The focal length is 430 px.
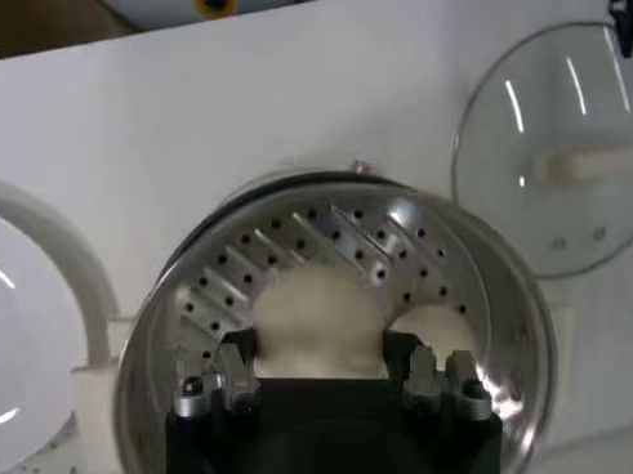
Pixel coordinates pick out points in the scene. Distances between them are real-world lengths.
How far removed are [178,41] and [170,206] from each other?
0.162m

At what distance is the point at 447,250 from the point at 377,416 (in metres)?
0.214

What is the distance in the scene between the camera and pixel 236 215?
281 millimetres

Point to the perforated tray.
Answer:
(217, 296)

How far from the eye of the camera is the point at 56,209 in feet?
1.374

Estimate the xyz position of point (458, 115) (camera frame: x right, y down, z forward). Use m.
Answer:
(0.154, -0.133, 0.473)

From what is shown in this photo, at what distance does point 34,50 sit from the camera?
101.5 centimetres

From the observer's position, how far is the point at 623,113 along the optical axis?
50.3 centimetres

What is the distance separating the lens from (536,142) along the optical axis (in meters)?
0.491

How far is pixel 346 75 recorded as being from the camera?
44.4 cm

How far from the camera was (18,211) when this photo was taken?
413 millimetres

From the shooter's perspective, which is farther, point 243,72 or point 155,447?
point 243,72

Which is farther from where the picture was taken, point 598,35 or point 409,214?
point 598,35

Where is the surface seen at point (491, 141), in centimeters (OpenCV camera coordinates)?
(19.4, -10.6, 48.1)

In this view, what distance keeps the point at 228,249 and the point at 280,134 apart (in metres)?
0.182

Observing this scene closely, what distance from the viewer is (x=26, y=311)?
1.396ft

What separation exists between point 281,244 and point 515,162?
319 millimetres

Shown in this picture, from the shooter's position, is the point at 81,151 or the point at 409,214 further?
the point at 81,151
